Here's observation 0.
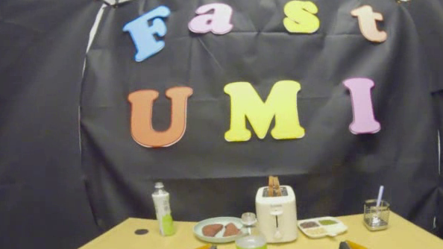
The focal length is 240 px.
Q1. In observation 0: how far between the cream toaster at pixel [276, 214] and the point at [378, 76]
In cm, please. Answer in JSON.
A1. {"result_cm": 88.6}

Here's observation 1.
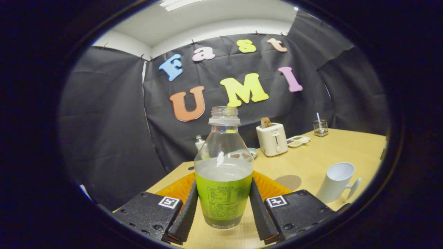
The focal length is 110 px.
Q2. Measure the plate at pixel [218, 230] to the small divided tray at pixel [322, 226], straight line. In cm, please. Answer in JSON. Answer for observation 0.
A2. {"result_cm": 36.1}

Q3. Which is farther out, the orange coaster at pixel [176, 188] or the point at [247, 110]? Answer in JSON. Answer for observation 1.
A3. {"result": "point at [247, 110]"}

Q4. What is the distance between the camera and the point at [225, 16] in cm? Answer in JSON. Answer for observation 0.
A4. {"result_cm": 113.9}

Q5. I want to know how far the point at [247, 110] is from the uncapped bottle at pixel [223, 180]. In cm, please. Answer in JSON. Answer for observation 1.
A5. {"result_cm": 78.5}

